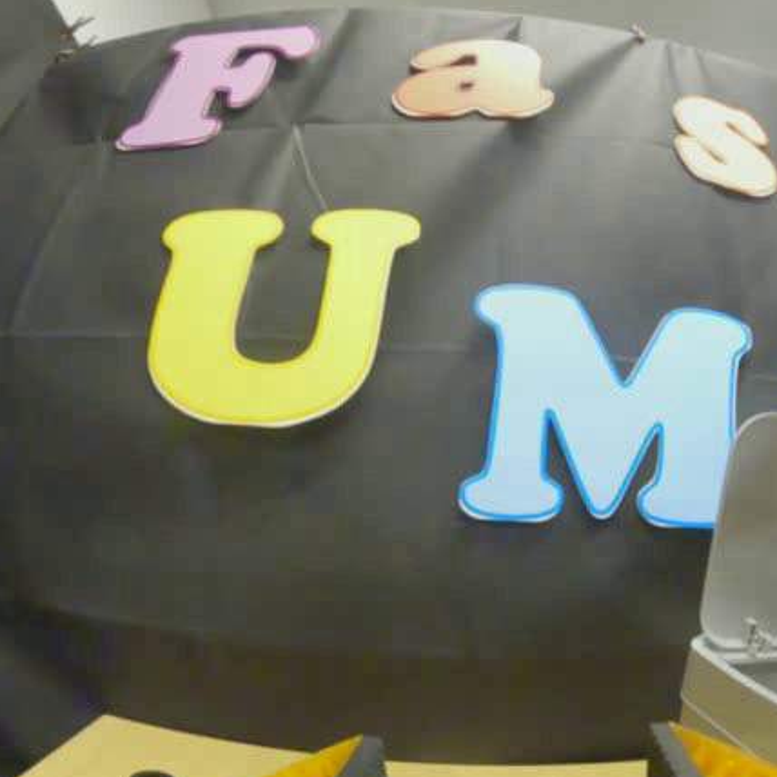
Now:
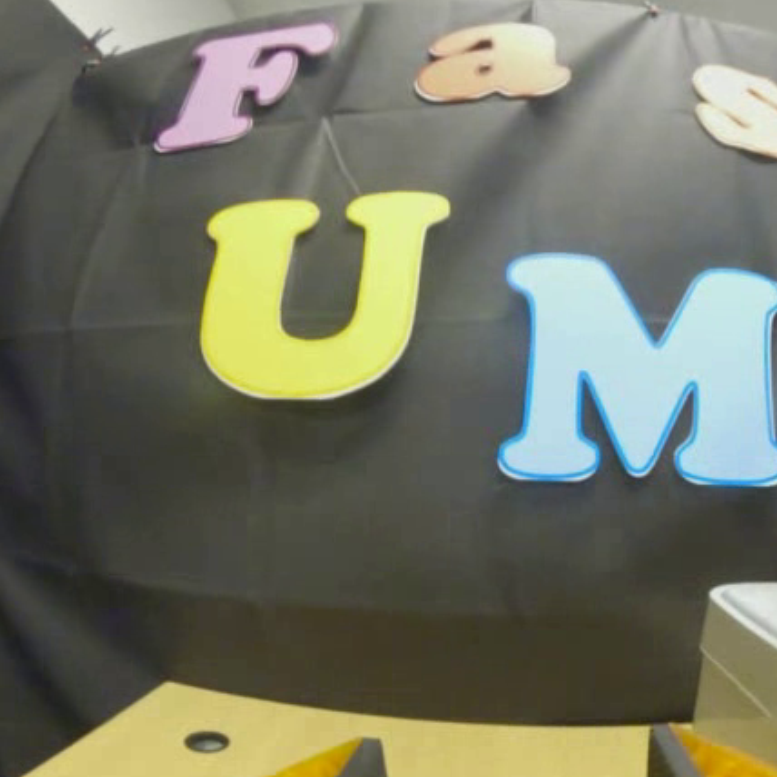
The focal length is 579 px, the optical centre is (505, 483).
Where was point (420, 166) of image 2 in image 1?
[392, 183]
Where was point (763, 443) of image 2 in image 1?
[725, 488]
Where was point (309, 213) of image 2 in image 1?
[272, 226]
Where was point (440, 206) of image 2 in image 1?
[409, 227]
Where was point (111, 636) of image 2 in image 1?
[46, 666]
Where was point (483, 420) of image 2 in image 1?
[444, 455]
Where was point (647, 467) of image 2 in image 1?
[610, 509]
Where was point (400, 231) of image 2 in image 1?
[367, 251]
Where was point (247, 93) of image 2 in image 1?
[219, 94]
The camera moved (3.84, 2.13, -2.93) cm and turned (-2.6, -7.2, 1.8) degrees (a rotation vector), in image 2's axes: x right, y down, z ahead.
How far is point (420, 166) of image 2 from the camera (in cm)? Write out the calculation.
Same point in image 1: (392, 183)
Lens distortion: too large to triangulate
Depth ≈ 71.3 cm
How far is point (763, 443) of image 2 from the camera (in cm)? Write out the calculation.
Same point in image 1: (725, 488)
Lens distortion: too large to triangulate
Depth ≈ 76.3 cm
